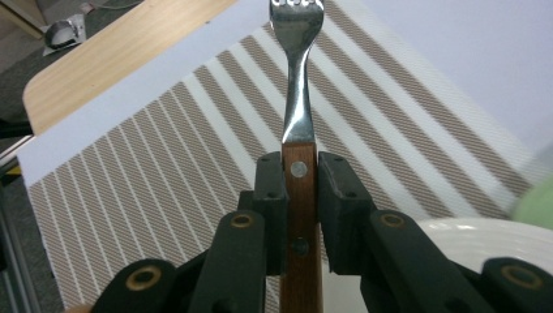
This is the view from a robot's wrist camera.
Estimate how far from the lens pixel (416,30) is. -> 211 millimetres
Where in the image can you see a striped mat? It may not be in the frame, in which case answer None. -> (163,149)
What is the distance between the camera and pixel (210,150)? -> 208 millimetres
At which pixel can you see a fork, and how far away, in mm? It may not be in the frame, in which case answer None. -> (299,98), 101 millimetres
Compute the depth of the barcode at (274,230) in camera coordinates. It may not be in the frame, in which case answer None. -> None
